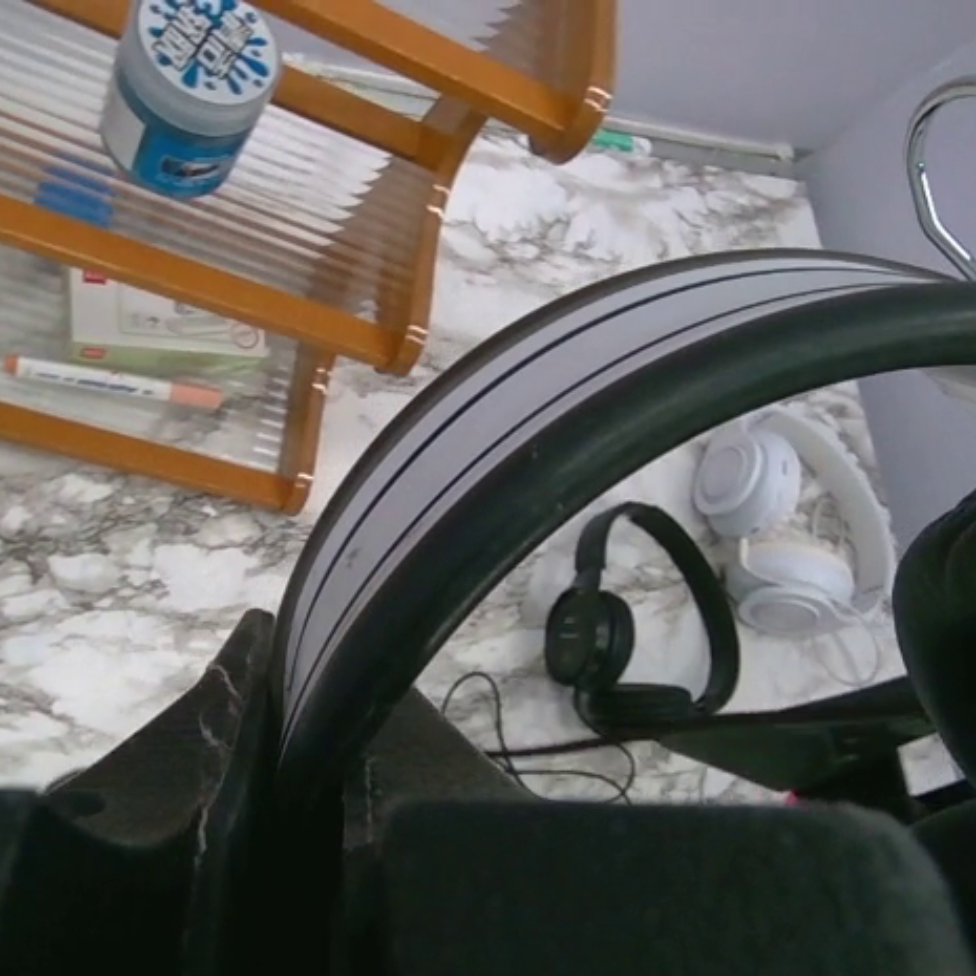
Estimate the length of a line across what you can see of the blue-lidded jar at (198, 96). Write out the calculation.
Real size ≈ 6.1 cm
Opposite edges: (114, 68), (259, 117)
Apparent size = √((259 − 114)² + (117 − 68)²) = 153 px
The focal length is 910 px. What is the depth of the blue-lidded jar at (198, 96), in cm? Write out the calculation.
Depth = focal length × real size ÷ apparent size = 910 × 6.1 ÷ 153 = 36.3 cm
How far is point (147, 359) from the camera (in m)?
0.519
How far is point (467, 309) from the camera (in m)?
0.678
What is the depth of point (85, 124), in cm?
42.4
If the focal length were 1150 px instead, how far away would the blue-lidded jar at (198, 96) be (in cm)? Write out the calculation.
Depth = focal length × real size ÷ apparent size = 1150 × 6.1 ÷ 153 = 45.8 cm
